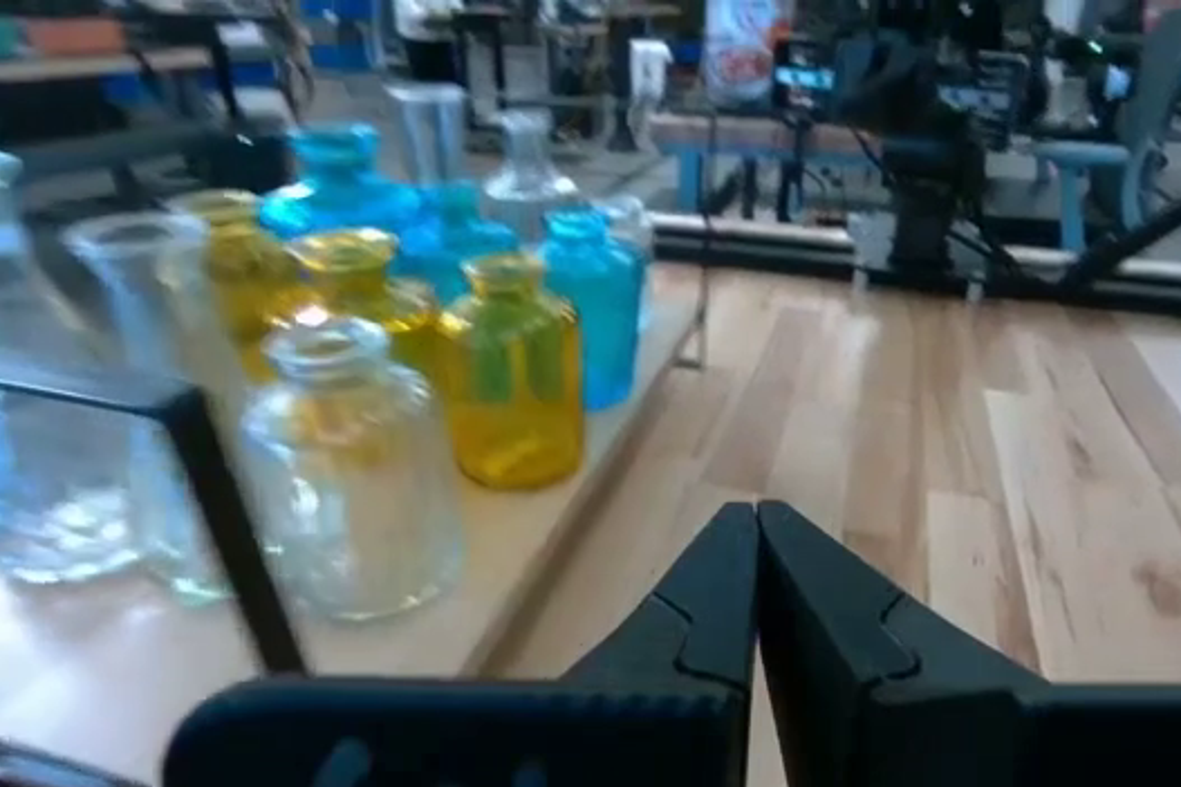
The maximum extent of the yellow vase at (507, 326) is roughly 10.1 cm.
The distance between the lens and the yellow vase at (507, 326) is 29.7 cm.
Measured across, the yellow vase at (507, 326) comes to 5.8 cm.
